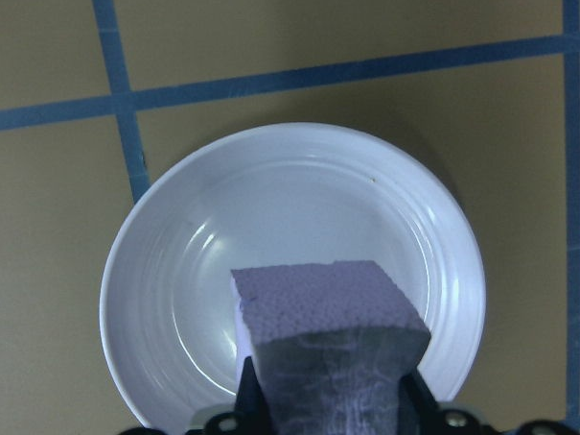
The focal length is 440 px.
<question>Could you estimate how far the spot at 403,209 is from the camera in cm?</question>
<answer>The spot at 403,209 appears at a camera distance of 23.9 centimetres.</answer>
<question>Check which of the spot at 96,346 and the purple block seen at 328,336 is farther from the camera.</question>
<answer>Of the spot at 96,346 and the purple block seen at 328,336, the one sitting further away is the spot at 96,346.</answer>
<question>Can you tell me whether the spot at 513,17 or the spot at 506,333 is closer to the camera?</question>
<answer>The spot at 513,17 and the spot at 506,333 differ in depth, and the closer of them is the spot at 513,17.</answer>
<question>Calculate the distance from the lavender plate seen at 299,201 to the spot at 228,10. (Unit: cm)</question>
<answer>The estimated distance from the spot at 228,10 to the lavender plate seen at 299,201 is 10.2 centimetres.</answer>
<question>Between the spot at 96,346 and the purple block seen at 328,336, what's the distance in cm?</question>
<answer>Taking depth into account, the spot at 96,346 and the purple block seen at 328,336 are 16.7 centimetres apart.</answer>
